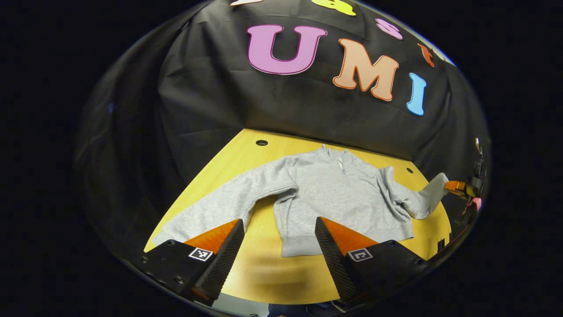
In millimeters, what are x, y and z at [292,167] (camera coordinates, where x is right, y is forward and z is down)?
(37, 474, 23)

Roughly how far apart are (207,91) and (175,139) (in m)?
0.32

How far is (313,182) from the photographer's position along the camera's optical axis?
1.420ft

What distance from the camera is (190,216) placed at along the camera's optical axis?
0.27 m

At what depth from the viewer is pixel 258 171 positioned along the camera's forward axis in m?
0.42

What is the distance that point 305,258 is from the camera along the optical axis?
0.22m

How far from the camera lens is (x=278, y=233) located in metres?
0.27

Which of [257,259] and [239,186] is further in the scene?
[239,186]

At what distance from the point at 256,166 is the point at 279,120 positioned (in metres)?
0.29

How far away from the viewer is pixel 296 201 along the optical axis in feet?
1.16

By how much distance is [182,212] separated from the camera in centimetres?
26.8

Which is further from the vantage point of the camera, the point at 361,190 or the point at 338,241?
the point at 361,190

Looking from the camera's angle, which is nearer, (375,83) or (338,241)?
(338,241)

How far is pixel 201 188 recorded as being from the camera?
36.3cm

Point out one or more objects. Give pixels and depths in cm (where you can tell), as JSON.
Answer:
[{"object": "garment", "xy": [334, 194], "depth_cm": 39.1}, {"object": "counter", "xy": [264, 268]}]

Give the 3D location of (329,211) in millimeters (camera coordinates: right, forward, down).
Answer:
(125, 335, 148)

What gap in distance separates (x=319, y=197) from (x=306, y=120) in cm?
39.4

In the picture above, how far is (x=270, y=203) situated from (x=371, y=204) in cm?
30.5
